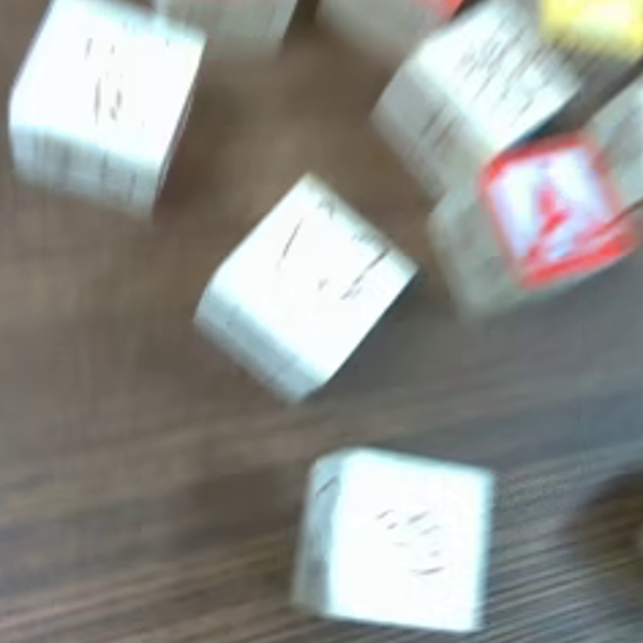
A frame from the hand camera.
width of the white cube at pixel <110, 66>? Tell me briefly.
That'd be about 3 cm.
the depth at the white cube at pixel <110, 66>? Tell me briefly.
It's 18 cm away.
